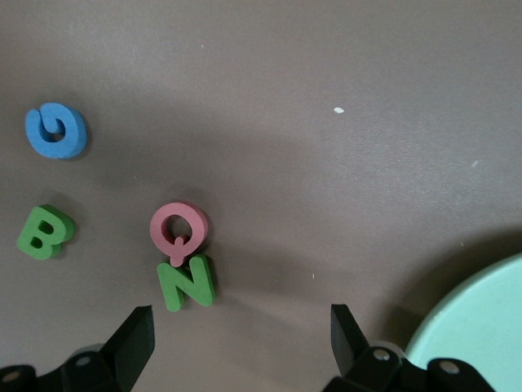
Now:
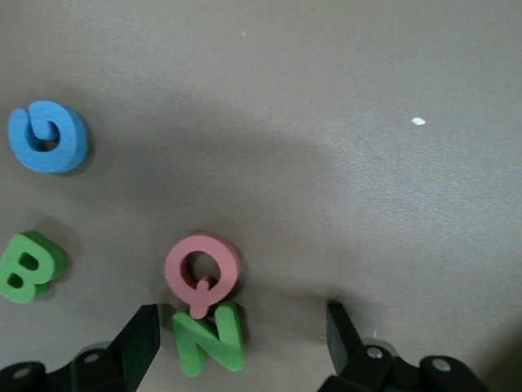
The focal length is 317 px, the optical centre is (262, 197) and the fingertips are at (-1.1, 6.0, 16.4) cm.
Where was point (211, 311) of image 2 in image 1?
[186, 260]
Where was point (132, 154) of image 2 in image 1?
[121, 142]
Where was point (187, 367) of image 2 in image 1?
[169, 304]
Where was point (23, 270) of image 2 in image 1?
[42, 234]
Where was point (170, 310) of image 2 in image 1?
[155, 262]
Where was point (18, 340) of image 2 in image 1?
[39, 290]
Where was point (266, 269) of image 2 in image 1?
[228, 229]
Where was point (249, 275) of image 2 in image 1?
[216, 234]
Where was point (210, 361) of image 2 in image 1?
[187, 299]
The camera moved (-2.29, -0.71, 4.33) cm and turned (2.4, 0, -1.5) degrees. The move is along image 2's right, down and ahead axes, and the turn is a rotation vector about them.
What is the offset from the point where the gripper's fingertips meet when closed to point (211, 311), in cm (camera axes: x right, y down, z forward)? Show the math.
Match in image 1: (186, 260)
Lens distortion: small
With the camera's turn undone = (186, 260) rotated by (-2.4, 0, 1.5) degrees = (183, 272)
Parallax in y = 272 - 311 = -39 px
Pixels from centre = 272 - 197 = 75 px
Depth = (focal length · move down - pixels from centre · move ahead) / parallax = (317 · (-0.71) - 75 · 4.33) / (-39) = (-225.07 - 324.75) / (-39) = -549.82 / (-39) = 14.1 cm
Right of the camera = (x - centre x) · depth / focal length = (211 - 262) · 14.1 / 317 = -2.3 cm
Down from the camera = (y - centre y) · depth / focal length = (311 - 197) · 14.1 / 317 = 5.1 cm
From the fingertips = (right, down, depth) - fingertips = (-2.3, 5.1, 14.1) - (-1.1, 6.0, 16.4) = (-1.2, -0.9, -2.3) cm
Between the fingers? maybe
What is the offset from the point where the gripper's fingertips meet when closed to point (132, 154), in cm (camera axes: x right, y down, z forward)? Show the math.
Match in image 1: (121, 142)
Lens distortion: small
With the camera's turn undone = (121, 142) rotated by (-2.4, 0, 1.5) degrees = (123, 152)
Parallax in x = 123 - 132 = -9 px, too small to triangulate
Estimated depth ≈ 14.4 cm
Right of the camera = (x - centre x) · depth / focal length = (132 - 262) · 14.4 / 317 = -5.9 cm
Down from the camera = (y - centre y) · depth / focal length = (154 - 197) · 14.4 / 317 = -2.0 cm
From the fingertips = (right, down, depth) - fingertips = (-5.9, -2.0, 14.4) - (-1.1, 6.0, 16.4) = (-4.8, -8.0, -2.0) cm
Between the fingers? no
